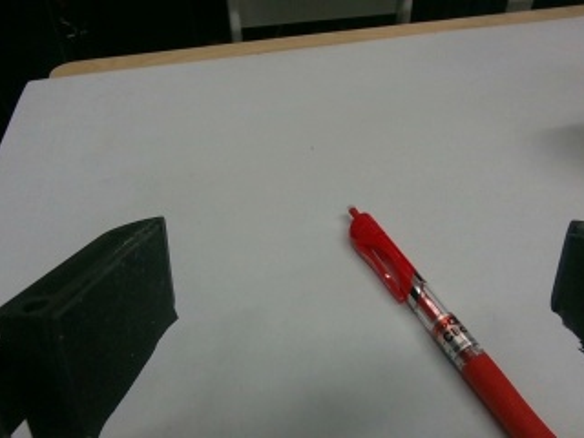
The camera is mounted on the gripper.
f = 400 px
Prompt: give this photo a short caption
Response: red pen between open gripper jaws

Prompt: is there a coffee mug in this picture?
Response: no, there's no coffee mug in view.

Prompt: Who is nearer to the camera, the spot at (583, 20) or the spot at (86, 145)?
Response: the spot at (86, 145)

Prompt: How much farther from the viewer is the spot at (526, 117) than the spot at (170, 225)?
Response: 68 mm

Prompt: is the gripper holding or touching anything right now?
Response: no, the gripper's jaws are open and not touching anything.

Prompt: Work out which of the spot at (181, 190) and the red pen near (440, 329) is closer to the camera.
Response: the red pen near (440, 329)

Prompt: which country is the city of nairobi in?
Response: nairobi is in kenya.

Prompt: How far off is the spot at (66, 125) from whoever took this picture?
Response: 302 mm

